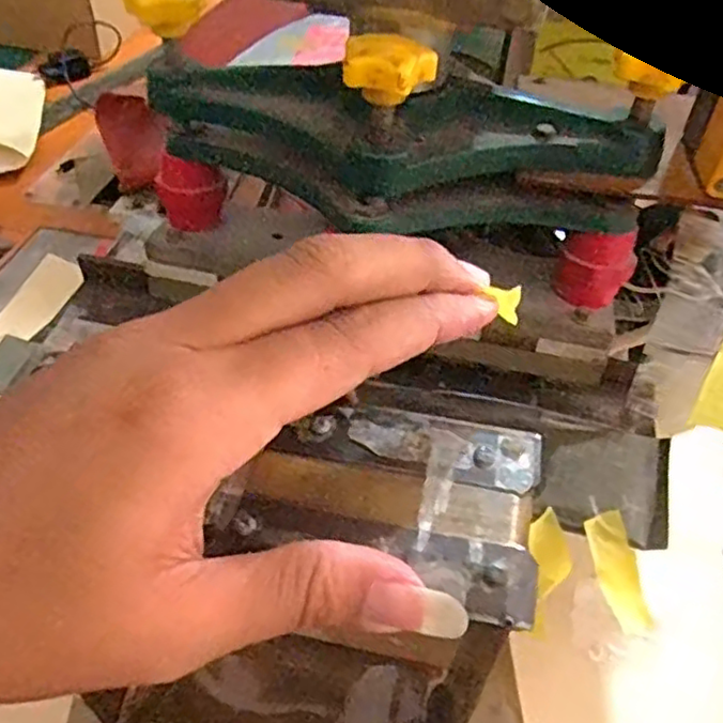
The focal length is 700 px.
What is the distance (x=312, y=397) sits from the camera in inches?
6.50

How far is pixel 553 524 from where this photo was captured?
1.165ft

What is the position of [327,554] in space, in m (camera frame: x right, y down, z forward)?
(-0.008, 0.047, 0.170)

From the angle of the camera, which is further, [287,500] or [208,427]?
[287,500]

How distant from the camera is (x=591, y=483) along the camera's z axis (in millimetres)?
366

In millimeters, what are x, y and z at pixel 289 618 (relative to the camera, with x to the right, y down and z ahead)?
(-17, 61, 166)

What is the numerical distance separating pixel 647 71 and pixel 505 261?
0.10 m

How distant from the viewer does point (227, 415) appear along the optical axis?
6.03 inches

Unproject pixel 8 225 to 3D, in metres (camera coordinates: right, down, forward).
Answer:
(-0.353, -0.136, 0.695)

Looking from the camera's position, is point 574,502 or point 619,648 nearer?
point 574,502

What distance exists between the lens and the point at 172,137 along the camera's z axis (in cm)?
37.1

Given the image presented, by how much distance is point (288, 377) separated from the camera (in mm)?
161

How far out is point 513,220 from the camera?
1.114ft

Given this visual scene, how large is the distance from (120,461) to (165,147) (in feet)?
0.90

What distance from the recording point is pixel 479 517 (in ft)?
0.67

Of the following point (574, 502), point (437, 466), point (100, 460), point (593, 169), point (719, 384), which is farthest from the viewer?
point (574, 502)

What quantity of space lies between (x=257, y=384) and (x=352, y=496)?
63 millimetres

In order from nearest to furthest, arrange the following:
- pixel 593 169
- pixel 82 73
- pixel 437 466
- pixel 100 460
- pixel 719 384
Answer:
pixel 100 460
pixel 719 384
pixel 437 466
pixel 593 169
pixel 82 73

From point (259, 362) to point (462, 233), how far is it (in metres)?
0.20

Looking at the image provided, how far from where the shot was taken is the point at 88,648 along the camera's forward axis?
15.3 cm

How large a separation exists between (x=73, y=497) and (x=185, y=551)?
2.9cm

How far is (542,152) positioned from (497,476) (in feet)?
0.57

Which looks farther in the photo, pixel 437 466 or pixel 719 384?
pixel 437 466
